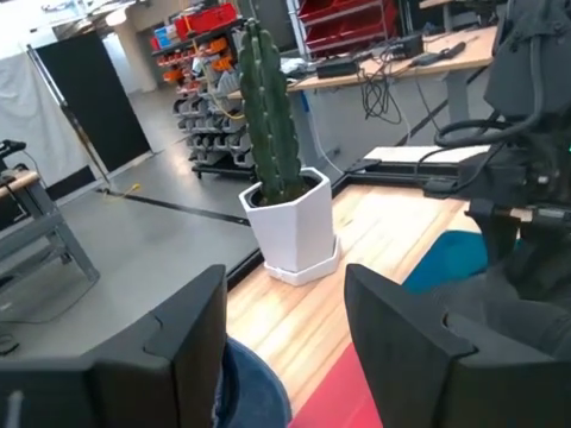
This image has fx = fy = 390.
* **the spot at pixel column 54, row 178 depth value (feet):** 12.8
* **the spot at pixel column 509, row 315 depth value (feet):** 1.1
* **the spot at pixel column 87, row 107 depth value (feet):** 13.5
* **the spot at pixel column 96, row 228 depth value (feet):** 11.0
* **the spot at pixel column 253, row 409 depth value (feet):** 1.4
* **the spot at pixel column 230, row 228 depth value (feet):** 8.8
